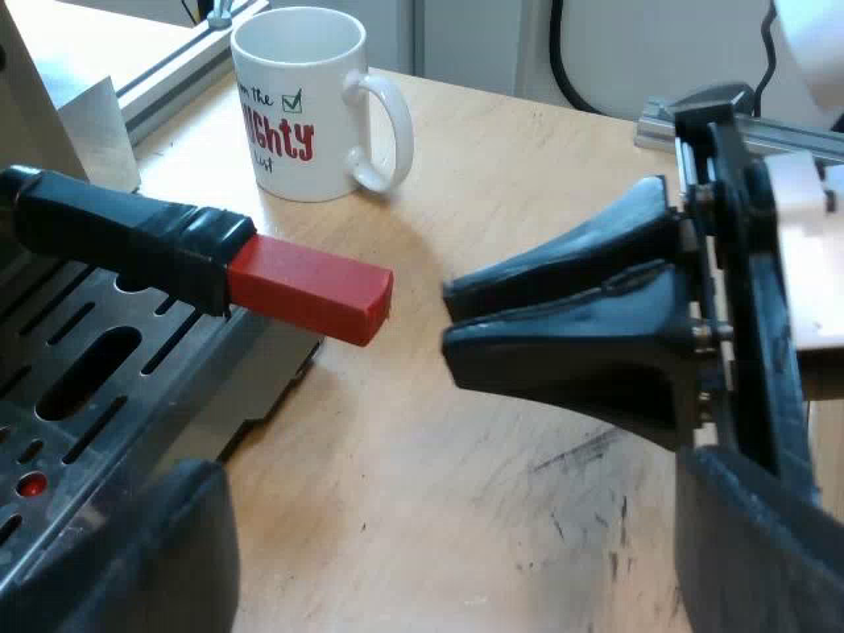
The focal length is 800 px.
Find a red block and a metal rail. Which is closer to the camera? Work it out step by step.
Red block: pixel (310, 286), depth: about 23.1 cm
Metal rail: pixel (778, 132), depth: about 56.7 cm
Compare the depths: 23.1 < 56.7
Closer to the camera: red block
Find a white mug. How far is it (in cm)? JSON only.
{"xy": [303, 106], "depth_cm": 47.3}
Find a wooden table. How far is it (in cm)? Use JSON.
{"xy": [435, 501], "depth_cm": 36.0}
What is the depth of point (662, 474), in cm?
37.3
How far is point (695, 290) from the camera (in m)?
0.21
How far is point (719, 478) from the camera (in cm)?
10.3
